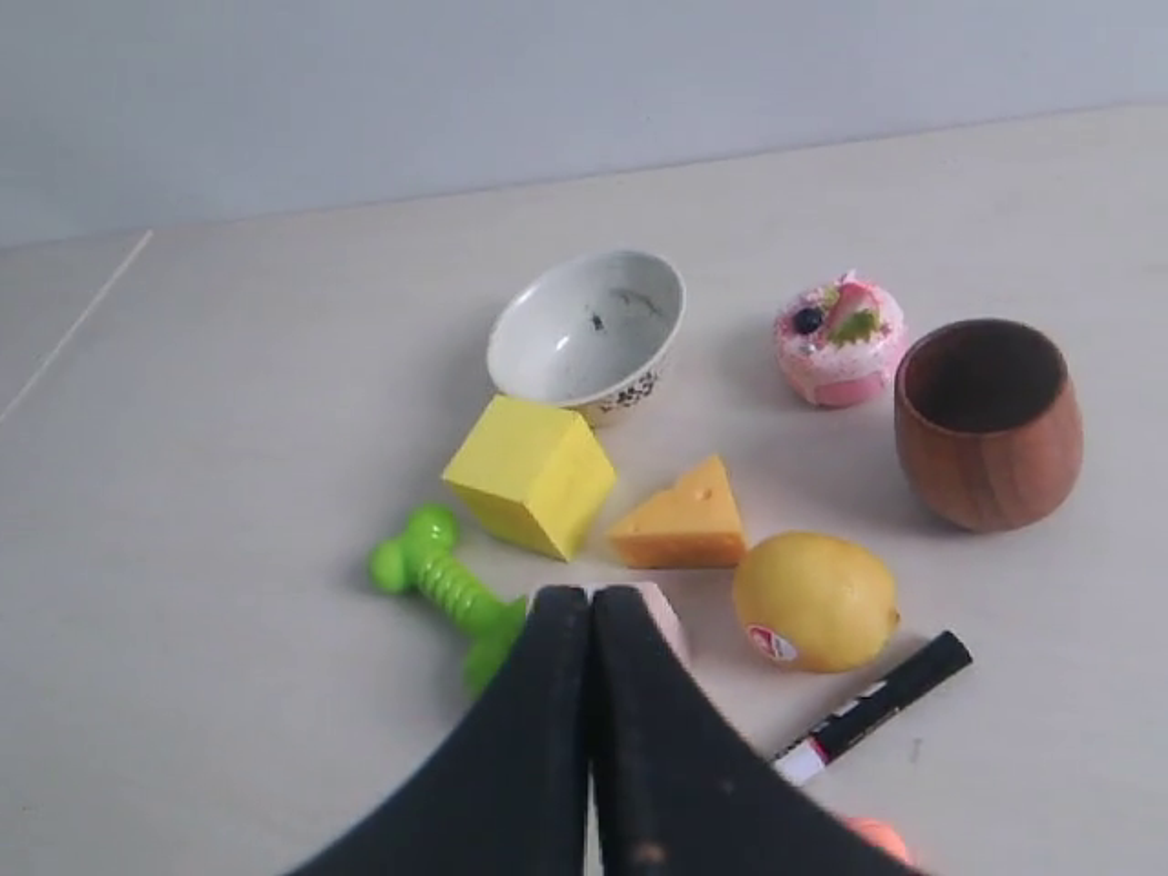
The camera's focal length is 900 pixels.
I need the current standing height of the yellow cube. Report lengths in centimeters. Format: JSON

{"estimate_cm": 6.0}

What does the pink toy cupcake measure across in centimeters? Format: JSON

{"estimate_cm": 6.8}

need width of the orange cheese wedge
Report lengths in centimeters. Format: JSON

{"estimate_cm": 4.5}

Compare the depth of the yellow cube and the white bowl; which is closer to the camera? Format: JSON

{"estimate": "yellow cube"}

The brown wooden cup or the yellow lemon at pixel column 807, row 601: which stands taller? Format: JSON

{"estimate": "brown wooden cup"}

